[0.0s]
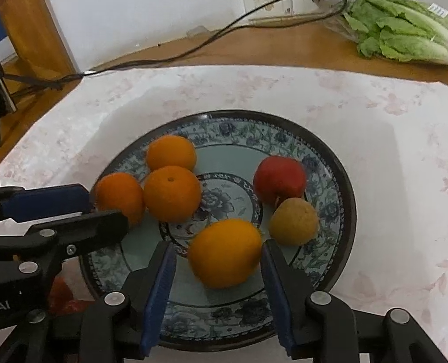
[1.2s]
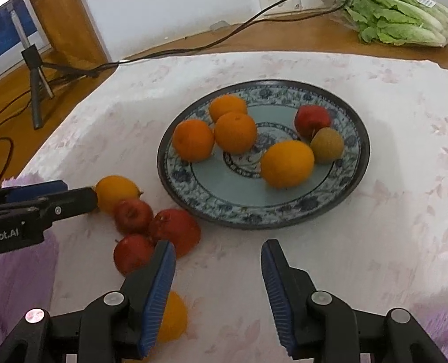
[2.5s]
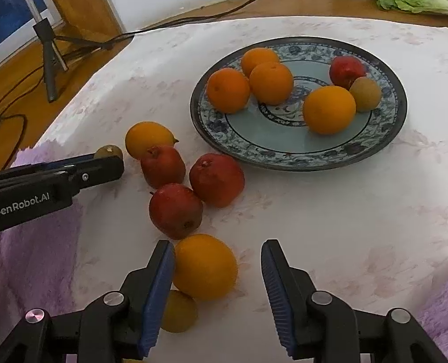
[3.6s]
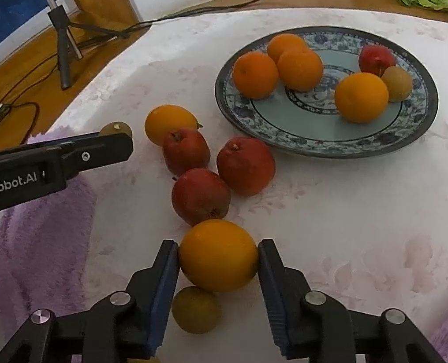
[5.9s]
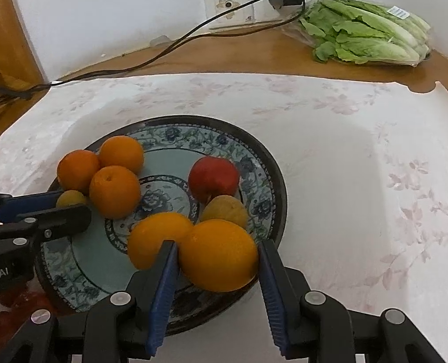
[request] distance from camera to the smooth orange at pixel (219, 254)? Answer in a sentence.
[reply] The distance between the lens and the smooth orange at pixel (219, 254) is 0.107 meters.
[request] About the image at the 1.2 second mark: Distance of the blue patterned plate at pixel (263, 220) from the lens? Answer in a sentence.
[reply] The blue patterned plate at pixel (263, 220) appears at a camera distance of 0.174 meters.
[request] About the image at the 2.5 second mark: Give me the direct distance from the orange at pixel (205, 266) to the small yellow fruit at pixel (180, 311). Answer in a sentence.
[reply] In the real scene, the orange at pixel (205, 266) and the small yellow fruit at pixel (180, 311) are separated by 0.027 meters, point to point.
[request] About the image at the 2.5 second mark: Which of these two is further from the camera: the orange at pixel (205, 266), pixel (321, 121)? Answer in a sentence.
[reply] Between the orange at pixel (205, 266) and pixel (321, 121), the one lying at greater depth is pixel (321, 121).
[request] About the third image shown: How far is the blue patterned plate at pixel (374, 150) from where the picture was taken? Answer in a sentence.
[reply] The camera is separated from the blue patterned plate at pixel (374, 150) by 0.146 meters.
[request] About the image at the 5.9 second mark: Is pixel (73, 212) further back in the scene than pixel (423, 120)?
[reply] no
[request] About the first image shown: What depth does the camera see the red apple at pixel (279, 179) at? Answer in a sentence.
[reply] The photo places the red apple at pixel (279, 179) at a depth of 0.150 meters.
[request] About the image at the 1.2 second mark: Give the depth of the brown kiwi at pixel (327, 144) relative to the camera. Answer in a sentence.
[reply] The brown kiwi at pixel (327, 144) has a depth from the camera of 0.189 meters.
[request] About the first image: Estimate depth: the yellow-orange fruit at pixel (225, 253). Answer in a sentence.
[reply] Looking through the camera, the yellow-orange fruit at pixel (225, 253) is about 0.112 meters away.
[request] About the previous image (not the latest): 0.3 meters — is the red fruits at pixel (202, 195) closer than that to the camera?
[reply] yes
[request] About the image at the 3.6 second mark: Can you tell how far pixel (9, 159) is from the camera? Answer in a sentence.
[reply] From where the picture was taken, pixel (9, 159) is about 0.081 meters away.
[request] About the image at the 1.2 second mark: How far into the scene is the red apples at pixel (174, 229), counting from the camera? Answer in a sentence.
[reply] Along the camera's viewing axis, the red apples at pixel (174, 229) are 0.164 meters out.
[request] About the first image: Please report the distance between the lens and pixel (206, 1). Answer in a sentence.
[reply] The range from the camera to pixel (206, 1) is 0.396 meters.
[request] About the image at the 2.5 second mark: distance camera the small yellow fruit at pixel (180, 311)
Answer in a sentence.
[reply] The camera is separated from the small yellow fruit at pixel (180, 311) by 0.123 meters.
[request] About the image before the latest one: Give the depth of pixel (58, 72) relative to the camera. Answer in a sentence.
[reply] The photo places pixel (58, 72) at a depth of 0.456 meters.
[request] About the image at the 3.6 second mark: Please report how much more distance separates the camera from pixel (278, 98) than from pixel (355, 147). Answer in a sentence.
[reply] From the viewpoint, pixel (278, 98) is farther than pixel (355, 147) by approximately 0.050 meters.
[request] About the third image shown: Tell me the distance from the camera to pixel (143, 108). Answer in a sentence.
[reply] From where the picture was taken, pixel (143, 108) is about 0.265 meters away.
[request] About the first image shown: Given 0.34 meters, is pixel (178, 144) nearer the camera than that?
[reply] yes
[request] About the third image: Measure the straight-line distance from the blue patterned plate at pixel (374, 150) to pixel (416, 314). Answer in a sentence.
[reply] As the crow flies, the blue patterned plate at pixel (374, 150) to pixel (416, 314) is 0.099 meters.
